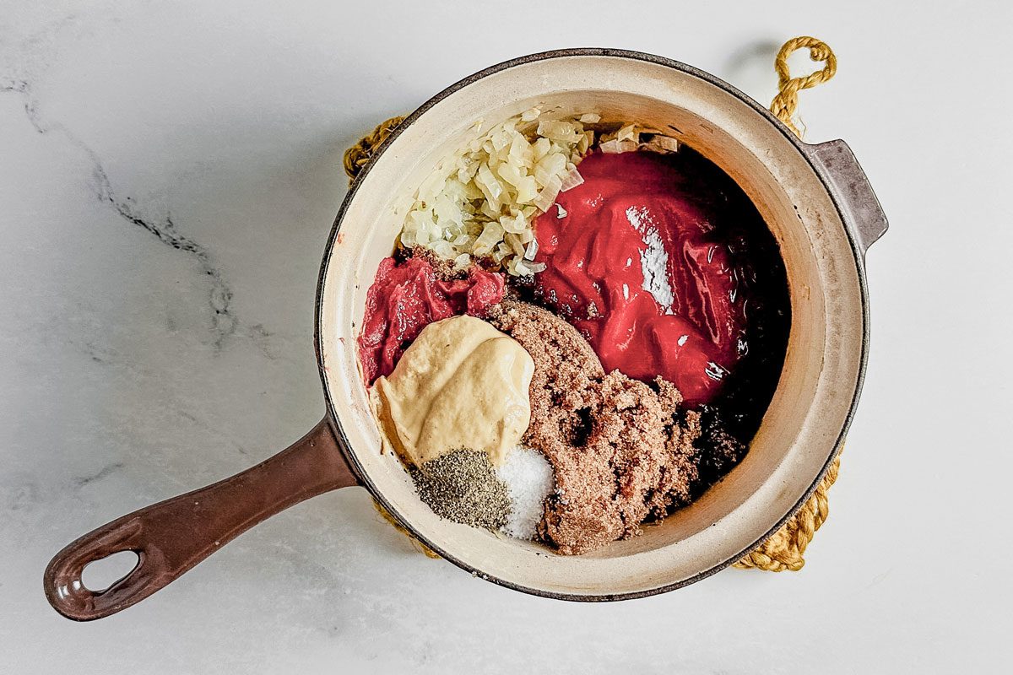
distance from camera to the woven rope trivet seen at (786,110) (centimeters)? Roughly 44.0 centimeters from the viewpoint.
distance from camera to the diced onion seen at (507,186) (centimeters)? Roughly 42.3 centimeters from the viewpoint.
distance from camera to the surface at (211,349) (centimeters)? Roughly 46.1 centimeters from the viewpoint.
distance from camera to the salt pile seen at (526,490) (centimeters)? Roughly 40.2 centimeters from the viewpoint.
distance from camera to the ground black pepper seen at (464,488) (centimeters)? Roughly 39.0 centimeters from the viewpoint.
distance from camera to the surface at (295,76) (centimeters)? Roughly 45.3 centimeters from the viewpoint.
